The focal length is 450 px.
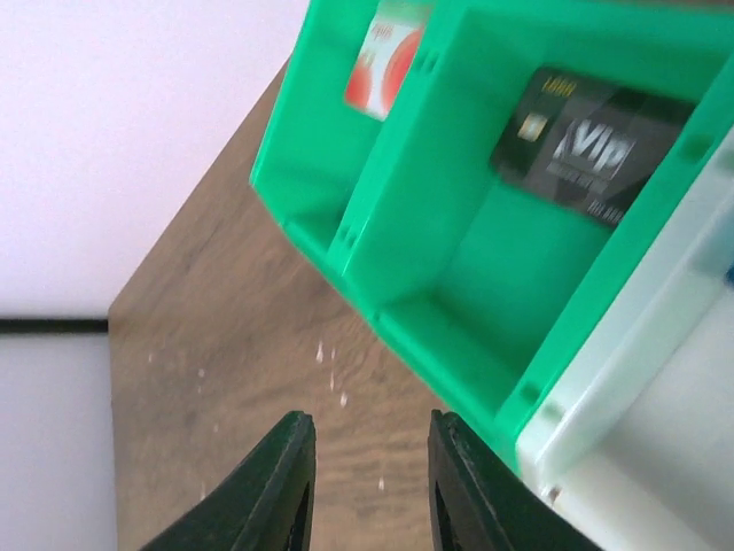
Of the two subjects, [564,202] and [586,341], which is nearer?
[586,341]

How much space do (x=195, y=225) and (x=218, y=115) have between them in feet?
0.51

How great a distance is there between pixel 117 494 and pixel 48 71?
0.66 meters

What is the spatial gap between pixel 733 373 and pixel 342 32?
0.897 feet

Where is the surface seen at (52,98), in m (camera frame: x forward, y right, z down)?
(0.413, -0.292, -0.165)

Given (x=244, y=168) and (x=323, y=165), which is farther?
(x=244, y=168)

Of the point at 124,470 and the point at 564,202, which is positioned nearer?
the point at 564,202

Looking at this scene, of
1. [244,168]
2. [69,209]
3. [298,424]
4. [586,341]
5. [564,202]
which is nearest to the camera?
[298,424]

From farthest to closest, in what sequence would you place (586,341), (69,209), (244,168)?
(69,209), (244,168), (586,341)

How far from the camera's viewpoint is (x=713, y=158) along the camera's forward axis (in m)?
0.12

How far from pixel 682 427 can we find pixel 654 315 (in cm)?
8.2

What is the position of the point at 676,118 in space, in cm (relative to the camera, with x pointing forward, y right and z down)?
(17.1, 12.1, -6.1)

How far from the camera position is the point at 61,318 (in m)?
0.84

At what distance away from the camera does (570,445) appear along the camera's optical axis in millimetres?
167

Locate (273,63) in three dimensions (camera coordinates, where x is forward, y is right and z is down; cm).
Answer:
(44.6, -9.1, -21.2)

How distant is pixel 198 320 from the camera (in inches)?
21.51

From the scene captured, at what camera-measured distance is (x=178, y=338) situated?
59.1cm

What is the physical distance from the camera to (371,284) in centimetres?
24.2

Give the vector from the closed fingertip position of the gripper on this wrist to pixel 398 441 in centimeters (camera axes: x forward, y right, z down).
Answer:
(20.4, 2.1, 7.7)

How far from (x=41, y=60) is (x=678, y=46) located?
458mm

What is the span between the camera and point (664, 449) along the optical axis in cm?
18.5

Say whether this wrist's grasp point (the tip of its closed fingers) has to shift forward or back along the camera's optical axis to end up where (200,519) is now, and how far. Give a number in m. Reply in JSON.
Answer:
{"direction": "back", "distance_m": 0.041}

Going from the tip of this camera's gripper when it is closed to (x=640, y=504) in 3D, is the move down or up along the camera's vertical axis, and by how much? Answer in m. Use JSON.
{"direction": "down", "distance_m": 0.059}

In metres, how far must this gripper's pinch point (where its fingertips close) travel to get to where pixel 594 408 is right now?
0.10

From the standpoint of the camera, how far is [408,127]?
0.20 m

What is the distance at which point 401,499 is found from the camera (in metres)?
0.29

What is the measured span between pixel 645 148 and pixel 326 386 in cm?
26.9
